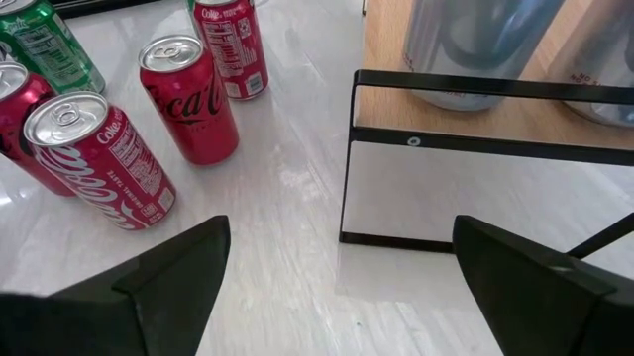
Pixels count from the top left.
Horizontal direction the red can near (225,18) must be moved in the image to align with the gripper: right.
Side of the green can near (38,41) the gripper is on (as seen in the image): right
